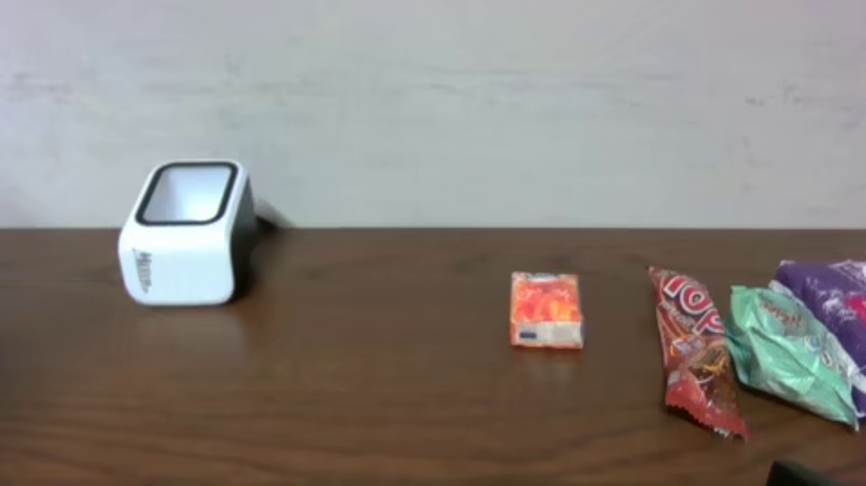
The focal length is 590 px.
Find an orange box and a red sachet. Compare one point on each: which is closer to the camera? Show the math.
Orange box: pixel (546, 291), depth ≈ 44.4 cm
Red sachet: pixel (698, 362), depth ≈ 37.1 cm
Comparison: 37.1 < 44.4
Closer: red sachet
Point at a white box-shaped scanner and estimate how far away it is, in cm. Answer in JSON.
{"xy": [188, 232], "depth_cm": 45.1}
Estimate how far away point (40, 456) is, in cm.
33.5
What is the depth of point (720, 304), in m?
0.48
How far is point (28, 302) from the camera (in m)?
0.48
